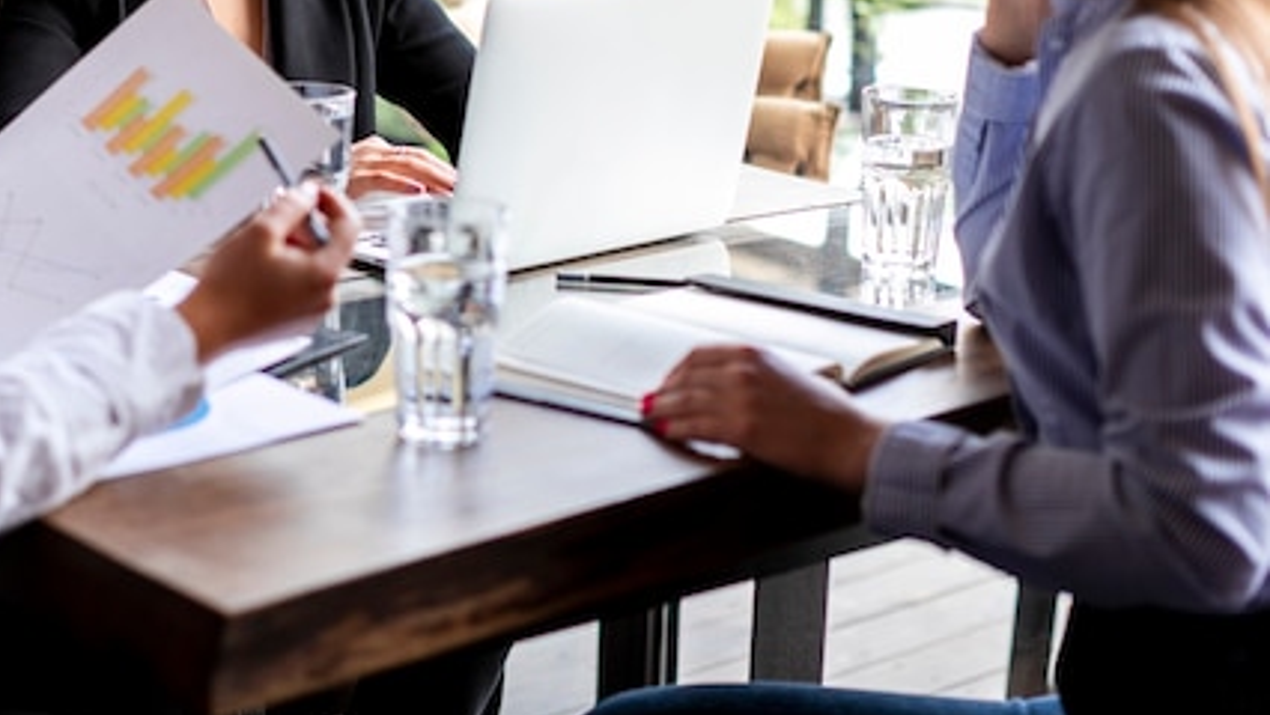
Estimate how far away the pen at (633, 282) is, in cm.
189.4
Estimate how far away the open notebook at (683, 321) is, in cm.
168.0
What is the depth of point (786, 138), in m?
2.742
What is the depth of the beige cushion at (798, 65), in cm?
278.7
